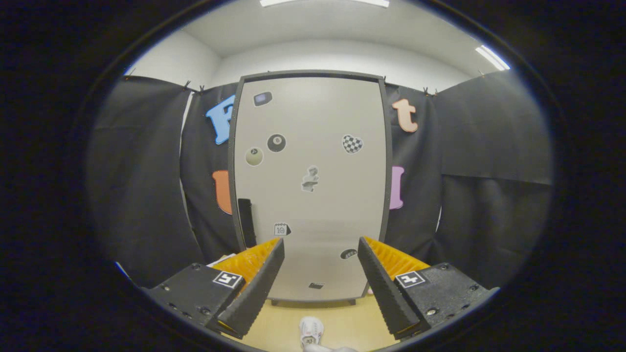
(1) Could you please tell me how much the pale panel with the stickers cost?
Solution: Sorry, the photo can't show that.
(2) I need to know if the door at 313,146 is closer than 610 mm to the camera.
Solution: yes
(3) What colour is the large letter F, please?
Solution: The large letter F is blue.
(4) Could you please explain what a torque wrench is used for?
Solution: A torque wrench is used to tighten a bolt or nut to a specific torque.
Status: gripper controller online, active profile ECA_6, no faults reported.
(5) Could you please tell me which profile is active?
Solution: The active profile is ECA_6.
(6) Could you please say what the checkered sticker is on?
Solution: The checkered sticker is on the pale panel with the dark frame.
